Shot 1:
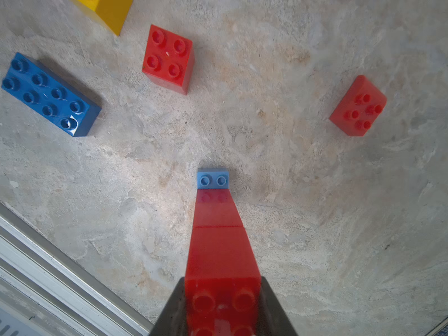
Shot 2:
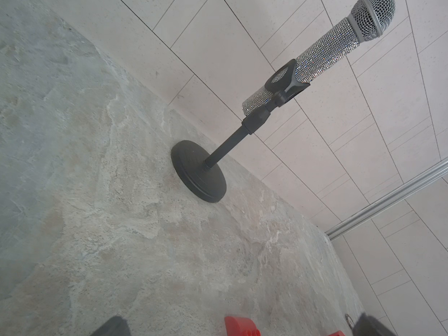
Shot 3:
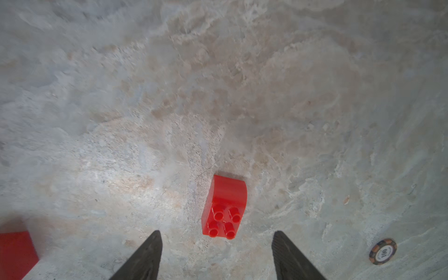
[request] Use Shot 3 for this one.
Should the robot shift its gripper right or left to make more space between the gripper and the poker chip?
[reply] Left
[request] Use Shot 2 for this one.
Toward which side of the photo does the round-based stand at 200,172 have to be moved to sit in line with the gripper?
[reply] Right
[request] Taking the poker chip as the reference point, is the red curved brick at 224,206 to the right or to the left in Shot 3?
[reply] Left
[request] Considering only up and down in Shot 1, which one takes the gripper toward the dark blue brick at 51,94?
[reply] Up
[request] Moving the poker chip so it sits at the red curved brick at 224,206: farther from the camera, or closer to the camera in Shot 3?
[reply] Closer
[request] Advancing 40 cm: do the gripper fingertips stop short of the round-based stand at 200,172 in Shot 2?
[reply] No
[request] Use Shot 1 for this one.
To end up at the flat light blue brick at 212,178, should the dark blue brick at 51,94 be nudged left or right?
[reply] Right
